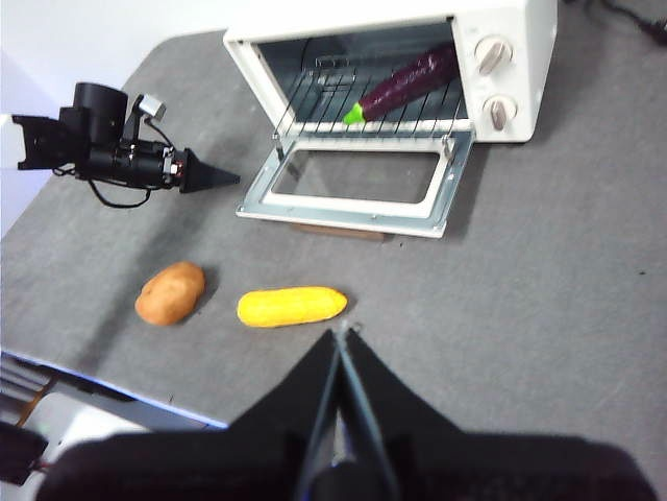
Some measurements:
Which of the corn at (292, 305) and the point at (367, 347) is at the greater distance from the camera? The corn at (292, 305)
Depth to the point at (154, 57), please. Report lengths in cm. 109.8 cm
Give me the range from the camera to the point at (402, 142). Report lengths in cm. 60.5 cm
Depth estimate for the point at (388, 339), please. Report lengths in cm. 50.9 cm
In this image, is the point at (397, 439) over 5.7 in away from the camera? No
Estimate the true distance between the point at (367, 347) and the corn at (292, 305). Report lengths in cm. 41.7 cm
